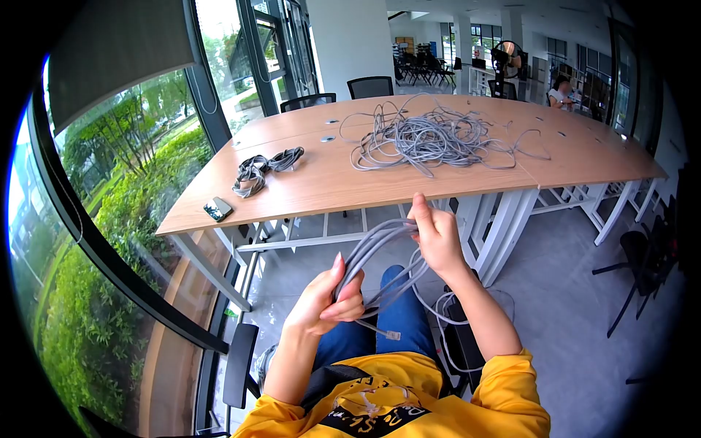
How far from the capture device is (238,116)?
300.1 cm

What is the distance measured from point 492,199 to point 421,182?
2.183 ft

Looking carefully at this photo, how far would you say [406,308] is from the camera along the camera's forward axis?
0.565 meters

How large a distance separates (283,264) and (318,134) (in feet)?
3.263

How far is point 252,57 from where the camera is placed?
187.9cm

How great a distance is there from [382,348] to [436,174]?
52.1 cm

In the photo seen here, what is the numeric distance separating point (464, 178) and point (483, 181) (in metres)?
0.063

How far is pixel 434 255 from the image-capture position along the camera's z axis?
24.6cm

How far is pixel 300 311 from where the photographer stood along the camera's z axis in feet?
0.789

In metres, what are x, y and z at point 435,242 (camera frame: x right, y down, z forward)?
(0.094, 0.026, 0.240)

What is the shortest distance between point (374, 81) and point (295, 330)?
95.54 inches

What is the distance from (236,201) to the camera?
692 millimetres

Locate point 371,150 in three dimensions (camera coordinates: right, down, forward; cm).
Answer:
(7.3, -24.7, 77.7)

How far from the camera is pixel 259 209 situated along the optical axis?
63.0cm

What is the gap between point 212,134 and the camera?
1.204 metres

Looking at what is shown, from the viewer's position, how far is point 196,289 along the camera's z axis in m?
1.169

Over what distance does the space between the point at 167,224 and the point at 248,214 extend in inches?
16.23

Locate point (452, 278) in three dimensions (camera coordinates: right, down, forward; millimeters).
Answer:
(123, 71, 247)
